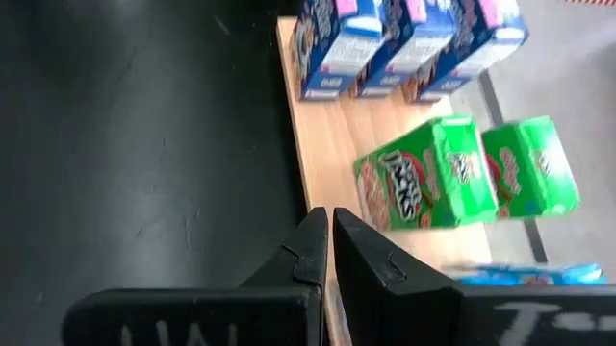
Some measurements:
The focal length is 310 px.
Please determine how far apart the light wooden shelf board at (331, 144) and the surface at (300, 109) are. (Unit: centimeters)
4.8 centimeters
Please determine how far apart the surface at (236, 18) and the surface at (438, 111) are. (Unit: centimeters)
26.4 centimeters
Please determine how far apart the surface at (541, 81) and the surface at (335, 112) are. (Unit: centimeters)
190.0 centimeters
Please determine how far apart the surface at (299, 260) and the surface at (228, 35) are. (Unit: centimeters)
36.1 centimeters
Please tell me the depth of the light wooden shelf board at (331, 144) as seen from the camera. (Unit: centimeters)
32.4 centimeters
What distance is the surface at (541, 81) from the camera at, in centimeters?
169.3 centimeters
